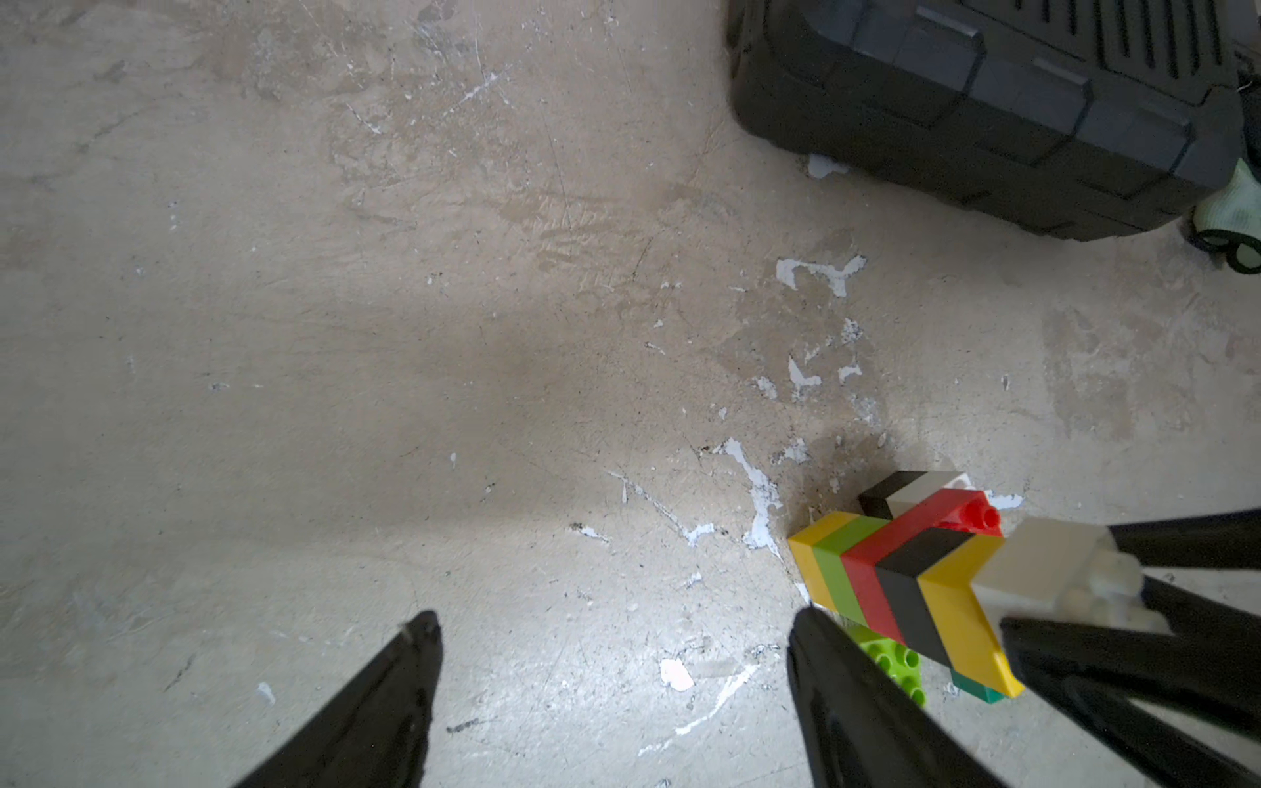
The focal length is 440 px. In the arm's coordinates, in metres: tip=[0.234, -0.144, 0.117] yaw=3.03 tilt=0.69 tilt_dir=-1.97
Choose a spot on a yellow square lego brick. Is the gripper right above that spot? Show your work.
Yellow square lego brick: at (969, 641)
Spot straight below the gripper: (569, 553)
Offset right in the picture ~ 0.109 m
Offset up in the picture ~ -0.014 m
Picture right, in the arm's axes = (cos(yaw), sin(yaw)) = (cos(3.03), sin(3.03)) = (-0.994, 0.111)
Picture up, in the arm's axes = (-sin(yaw), cos(yaw)) = (-0.111, -0.994)
Move = offset right * picture right + offset up * picture up = 0.109 * (-0.994, 0.111) + (-0.014) * (-0.111, -0.994) = (-0.107, 0.026) m
Target = tip + move = (0.234, -0.144) + (-0.107, 0.026) = (0.127, -0.118) m
Distance to move = sqrt((-0.107)**2 + 0.026**2) = 0.110 m
Lined up (within 0.02 m)? 0.110 >= 0.02, so no
